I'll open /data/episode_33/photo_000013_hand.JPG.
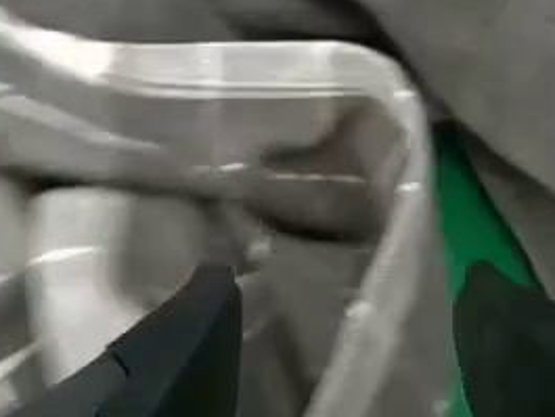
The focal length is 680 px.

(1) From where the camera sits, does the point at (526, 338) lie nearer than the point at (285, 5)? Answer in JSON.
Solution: {"result": true}
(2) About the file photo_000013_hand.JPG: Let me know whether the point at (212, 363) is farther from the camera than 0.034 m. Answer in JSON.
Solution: {"result": true}
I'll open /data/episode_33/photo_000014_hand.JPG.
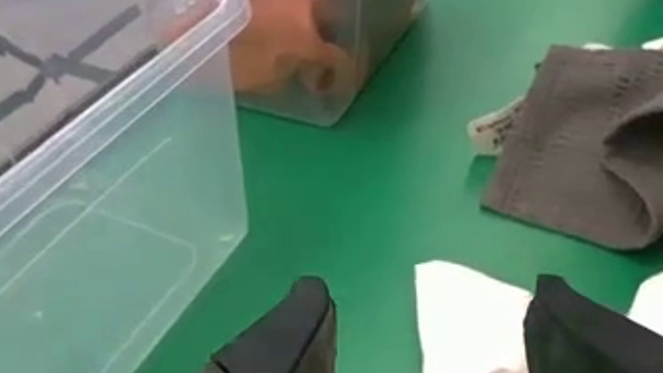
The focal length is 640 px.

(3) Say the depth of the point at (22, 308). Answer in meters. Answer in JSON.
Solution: {"result_m": 0.241}
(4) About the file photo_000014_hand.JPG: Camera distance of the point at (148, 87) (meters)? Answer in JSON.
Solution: {"result_m": 0.260}
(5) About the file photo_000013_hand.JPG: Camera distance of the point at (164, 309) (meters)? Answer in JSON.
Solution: {"result_m": 0.088}
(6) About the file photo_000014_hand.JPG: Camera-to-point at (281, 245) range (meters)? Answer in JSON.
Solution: {"result_m": 0.392}
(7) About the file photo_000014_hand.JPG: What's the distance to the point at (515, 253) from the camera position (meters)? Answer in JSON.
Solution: {"result_m": 0.371}
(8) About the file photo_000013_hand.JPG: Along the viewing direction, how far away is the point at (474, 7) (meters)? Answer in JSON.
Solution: {"result_m": 0.269}
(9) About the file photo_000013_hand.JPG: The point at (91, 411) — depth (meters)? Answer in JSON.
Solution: {"result_m": 0.062}
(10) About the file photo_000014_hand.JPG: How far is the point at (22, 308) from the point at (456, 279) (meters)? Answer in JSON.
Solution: {"result_m": 0.198}
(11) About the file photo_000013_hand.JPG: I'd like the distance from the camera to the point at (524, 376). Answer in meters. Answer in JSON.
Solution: {"result_m": 0.081}
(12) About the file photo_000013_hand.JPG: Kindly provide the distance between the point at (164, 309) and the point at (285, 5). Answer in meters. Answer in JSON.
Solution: {"result_m": 0.189}
